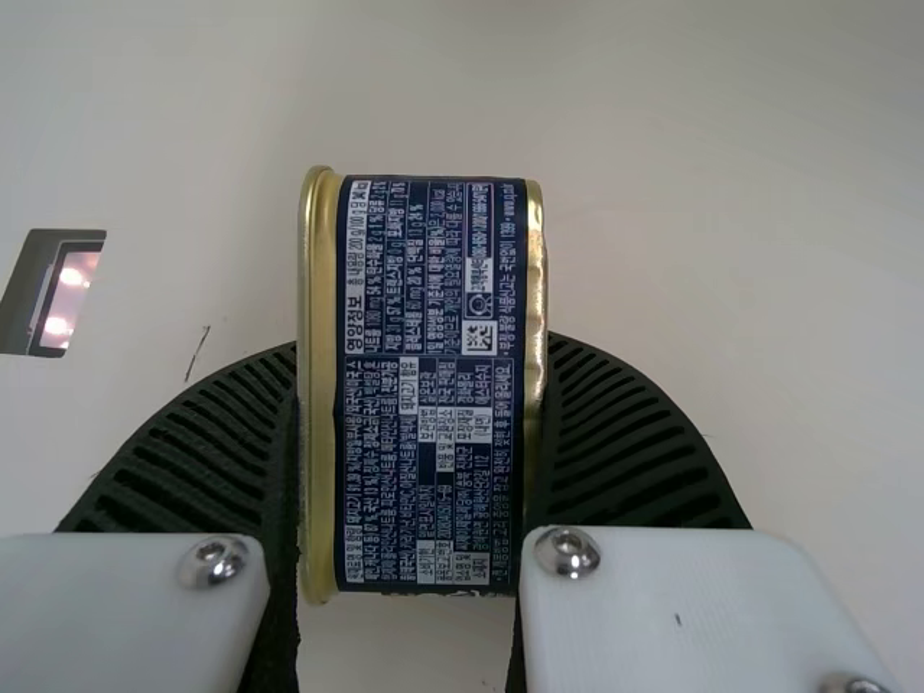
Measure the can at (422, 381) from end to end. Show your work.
Physical size ≈ 7.9 cm
Edges: (422, 178), (422, 592)
Apparent size = 592 - 178 = 414 px
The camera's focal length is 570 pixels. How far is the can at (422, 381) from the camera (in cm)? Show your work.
Distance from the camera = focal length * physical size / apparent size = 570 * 7.9 / 414 = 10.9 cm
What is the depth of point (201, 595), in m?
0.061
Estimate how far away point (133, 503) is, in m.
0.081
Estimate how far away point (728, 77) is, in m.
0.224
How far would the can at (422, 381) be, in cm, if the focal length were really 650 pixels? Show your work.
Distance from the camera = focal length * physical size / apparent size = 650 * 7.9 / 414 = 12.4 cm
